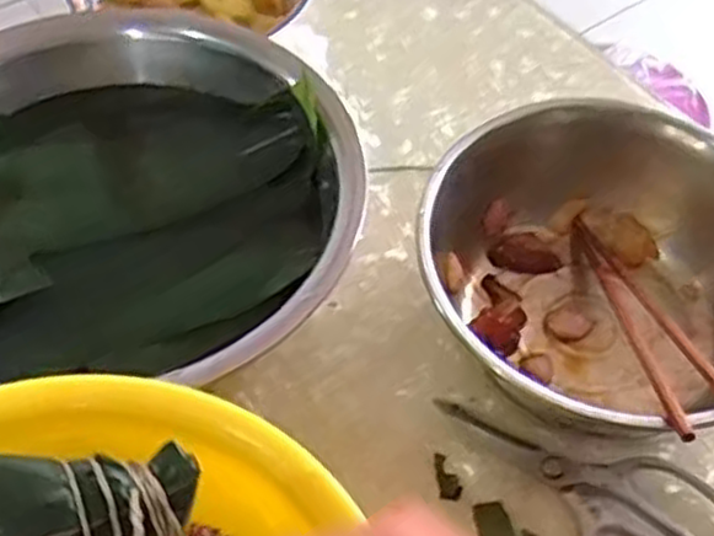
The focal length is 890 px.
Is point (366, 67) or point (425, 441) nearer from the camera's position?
point (425, 441)

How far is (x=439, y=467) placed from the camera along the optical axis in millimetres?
559

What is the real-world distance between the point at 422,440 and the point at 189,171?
0.259 m

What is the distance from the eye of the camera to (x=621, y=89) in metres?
0.777

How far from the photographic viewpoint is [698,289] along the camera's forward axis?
0.630 metres

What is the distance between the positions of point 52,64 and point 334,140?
225mm

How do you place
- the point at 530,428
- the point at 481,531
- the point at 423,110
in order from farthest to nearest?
1. the point at 423,110
2. the point at 530,428
3. the point at 481,531

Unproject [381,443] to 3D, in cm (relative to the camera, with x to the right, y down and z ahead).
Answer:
(1.6, 11.5, 58.4)

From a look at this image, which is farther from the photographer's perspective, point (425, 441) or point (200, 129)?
point (200, 129)

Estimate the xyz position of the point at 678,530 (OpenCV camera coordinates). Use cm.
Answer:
(19.5, 15.9, 52.9)

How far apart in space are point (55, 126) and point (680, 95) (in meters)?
0.693

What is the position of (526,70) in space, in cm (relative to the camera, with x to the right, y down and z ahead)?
(15.2, -17.7, 78.9)

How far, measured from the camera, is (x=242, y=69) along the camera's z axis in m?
0.641

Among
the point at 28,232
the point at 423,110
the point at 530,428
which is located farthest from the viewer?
the point at 423,110

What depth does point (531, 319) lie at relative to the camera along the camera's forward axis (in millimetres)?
627

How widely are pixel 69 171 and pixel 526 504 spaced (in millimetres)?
401

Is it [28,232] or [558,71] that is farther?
[558,71]

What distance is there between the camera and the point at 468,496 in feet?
1.809

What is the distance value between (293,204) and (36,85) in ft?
0.717

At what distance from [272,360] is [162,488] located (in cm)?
32.8

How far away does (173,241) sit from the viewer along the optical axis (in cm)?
61.9

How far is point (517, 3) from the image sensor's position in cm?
84.5

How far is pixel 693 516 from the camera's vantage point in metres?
0.550
